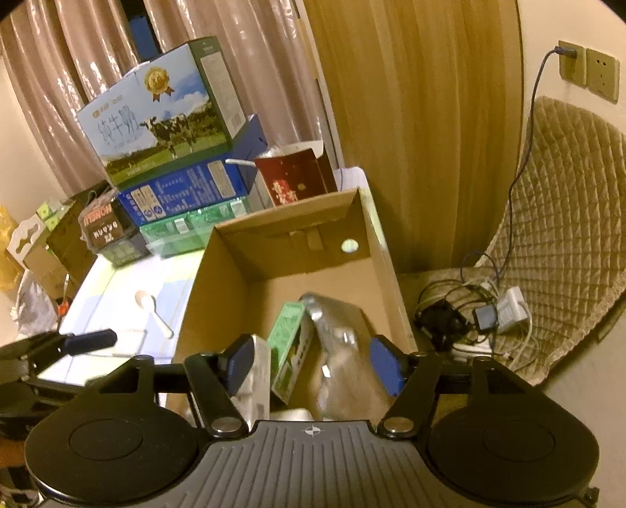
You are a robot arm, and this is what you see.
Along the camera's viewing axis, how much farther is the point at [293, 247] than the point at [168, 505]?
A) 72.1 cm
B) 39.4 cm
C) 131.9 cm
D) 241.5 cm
B
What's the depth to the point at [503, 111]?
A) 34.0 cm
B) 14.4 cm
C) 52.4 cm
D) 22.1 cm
C
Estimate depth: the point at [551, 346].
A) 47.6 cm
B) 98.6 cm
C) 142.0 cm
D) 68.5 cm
A
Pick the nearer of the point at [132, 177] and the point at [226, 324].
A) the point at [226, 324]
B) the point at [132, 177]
A
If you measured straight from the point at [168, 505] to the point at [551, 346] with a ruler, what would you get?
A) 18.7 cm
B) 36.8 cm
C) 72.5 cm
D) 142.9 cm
C
